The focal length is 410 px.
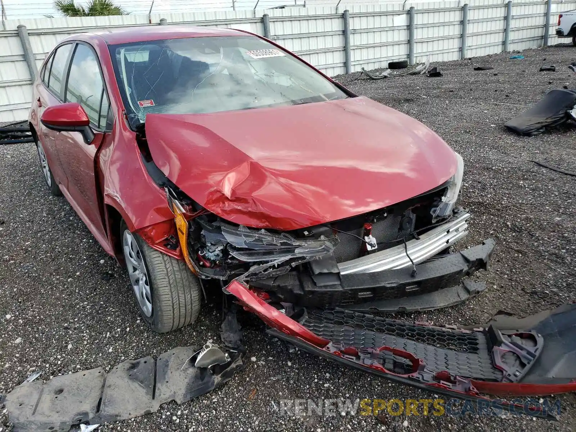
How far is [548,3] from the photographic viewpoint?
20.3m

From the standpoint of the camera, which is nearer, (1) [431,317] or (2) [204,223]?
(2) [204,223]

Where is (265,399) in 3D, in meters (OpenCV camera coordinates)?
(-0.11, 0.92, 2.08)

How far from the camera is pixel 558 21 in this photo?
1652 centimetres

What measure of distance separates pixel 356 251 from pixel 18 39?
35.5 feet

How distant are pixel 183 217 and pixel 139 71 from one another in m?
1.34

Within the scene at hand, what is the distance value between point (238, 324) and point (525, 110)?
6806 mm

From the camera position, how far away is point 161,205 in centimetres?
210

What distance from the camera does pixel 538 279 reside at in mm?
2855

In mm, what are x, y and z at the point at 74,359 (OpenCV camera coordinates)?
(-1242, 835, 2406)

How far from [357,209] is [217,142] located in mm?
851

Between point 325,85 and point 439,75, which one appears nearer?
point 325,85

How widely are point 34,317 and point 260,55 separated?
254 cm

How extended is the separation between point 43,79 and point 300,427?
13.5 ft

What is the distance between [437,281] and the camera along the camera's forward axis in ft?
7.13

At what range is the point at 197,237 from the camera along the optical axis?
6.96 ft

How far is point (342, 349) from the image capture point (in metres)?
1.89

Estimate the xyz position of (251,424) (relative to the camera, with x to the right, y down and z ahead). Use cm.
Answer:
(-18, 99, 196)

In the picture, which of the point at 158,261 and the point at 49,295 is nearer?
the point at 158,261

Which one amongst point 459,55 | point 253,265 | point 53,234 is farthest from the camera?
point 459,55

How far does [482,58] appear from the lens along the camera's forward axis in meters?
17.3

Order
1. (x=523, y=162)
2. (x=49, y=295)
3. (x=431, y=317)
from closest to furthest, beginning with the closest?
1. (x=431, y=317)
2. (x=49, y=295)
3. (x=523, y=162)

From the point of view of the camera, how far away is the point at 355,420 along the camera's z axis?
1952 mm
